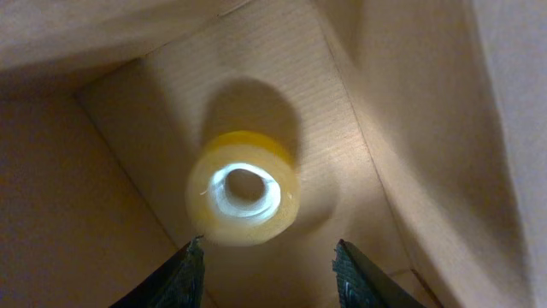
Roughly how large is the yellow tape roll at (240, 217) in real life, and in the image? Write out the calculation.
Actual size ~ 6.4 cm
Opposite edges: (243, 131), (243, 245)
Size in pixels = 245 - 131 = 114 px
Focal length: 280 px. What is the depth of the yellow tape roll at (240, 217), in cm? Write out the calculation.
Depth = focal length * actual size / size in pixels = 280 * 6.4 / 114 = 15.7 cm
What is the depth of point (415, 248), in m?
0.16
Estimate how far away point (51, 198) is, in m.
0.11
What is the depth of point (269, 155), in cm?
13.9
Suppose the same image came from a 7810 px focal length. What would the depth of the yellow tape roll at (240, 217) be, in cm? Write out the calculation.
Depth = focal length * actual size / size in pixels = 7810 * 6.4 / 114 = 438.5 cm
